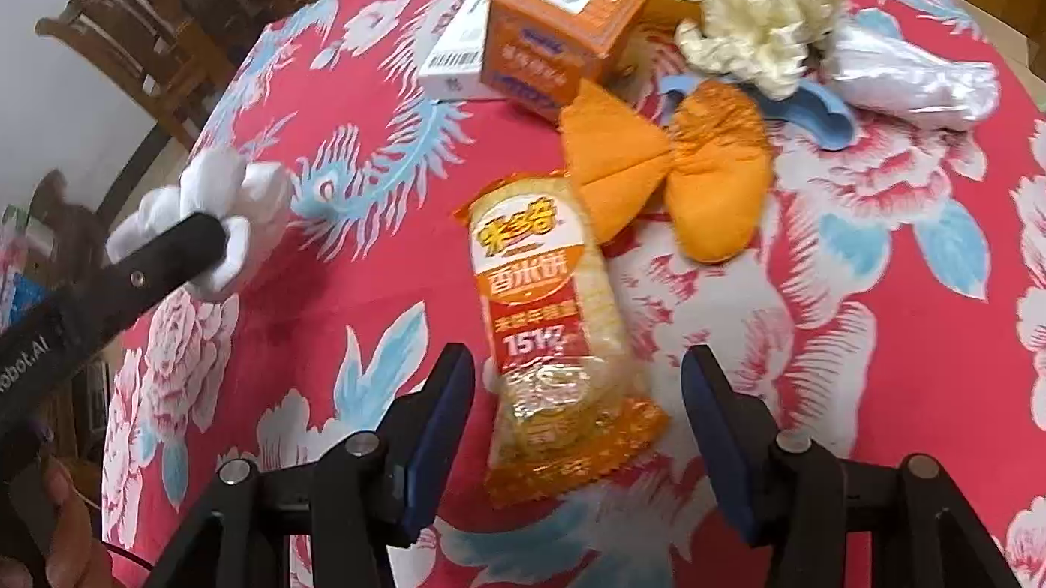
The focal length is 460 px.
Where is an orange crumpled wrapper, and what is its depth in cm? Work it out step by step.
Position in the image: (680, 167)
Edge pixels: (565, 171), (774, 173)
Apparent size = √((774 − 565)² + (173 − 171)²) = 209 px
True size ≈ 6.3 cm
Distance = focal length × true size / apparent size = 460 × 6.3 / 209 = 13.9 cm
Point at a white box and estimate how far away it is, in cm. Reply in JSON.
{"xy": [456, 47], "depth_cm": 20.2}
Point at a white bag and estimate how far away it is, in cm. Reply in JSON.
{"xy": [913, 85], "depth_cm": 12.9}
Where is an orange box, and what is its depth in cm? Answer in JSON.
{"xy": [565, 32], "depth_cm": 13.7}
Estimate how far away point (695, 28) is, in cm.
15.4
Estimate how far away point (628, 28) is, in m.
0.148
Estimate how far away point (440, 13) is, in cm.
26.4
